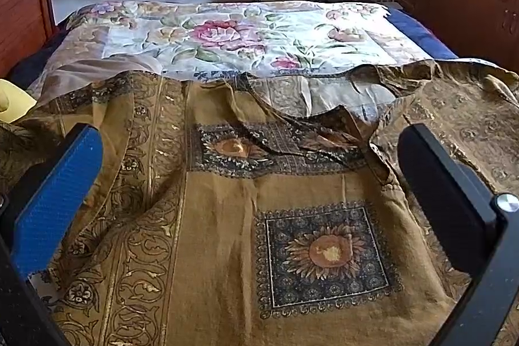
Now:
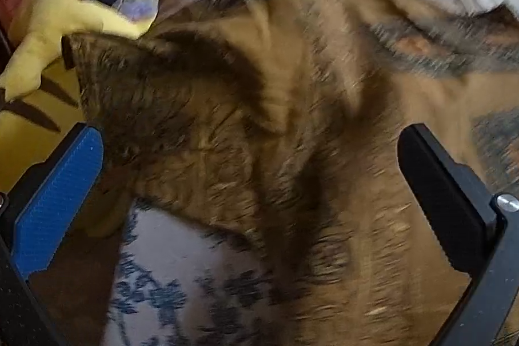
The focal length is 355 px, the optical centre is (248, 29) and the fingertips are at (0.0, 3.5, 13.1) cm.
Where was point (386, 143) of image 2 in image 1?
[151, 223]
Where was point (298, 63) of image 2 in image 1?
[113, 155]
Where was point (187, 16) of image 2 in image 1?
[51, 108]
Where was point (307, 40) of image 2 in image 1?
[128, 137]
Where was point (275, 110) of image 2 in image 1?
[89, 188]
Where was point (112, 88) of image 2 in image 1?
out of view
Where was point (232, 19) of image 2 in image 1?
[77, 115]
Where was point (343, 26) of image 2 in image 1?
[174, 125]
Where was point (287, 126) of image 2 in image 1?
[94, 201]
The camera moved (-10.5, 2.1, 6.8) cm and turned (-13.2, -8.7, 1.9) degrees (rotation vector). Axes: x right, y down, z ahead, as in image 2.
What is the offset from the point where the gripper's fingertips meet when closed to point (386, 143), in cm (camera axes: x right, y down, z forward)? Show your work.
Match in image 1: (151, 223)
Lens distortion: too large to triangulate
Depth by eye ≈ 18.6 cm
Right of the camera ≈ 8.0 cm
Down from the camera ≈ 6.5 cm
From the fingertips = (right, down, depth) - fingertips = (8.0, 6.5, 18.6) - (0.0, 3.5, 13.1) = (8.0, 3.0, 5.5) cm
Between the fingers? no
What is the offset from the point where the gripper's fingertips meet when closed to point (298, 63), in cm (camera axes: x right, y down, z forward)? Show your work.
Match in image 1: (113, 155)
Lens distortion: too large to triangulate
Depth by eye ≈ 24.2 cm
Right of the camera = (x - centre x) × depth / focal length = (298 - 248) × 24.2 / 355 = 3.4 cm
Down from the camera = (y - centre y) × depth / focal length = (63 - 29) × 24.2 / 355 = 2.3 cm
From the fingertips = (right, down, depth) - fingertips = (3.4, 2.3, 24.2) - (0.0, 3.5, 13.1) = (3.4, -1.2, 11.1) cm
Between the fingers? no
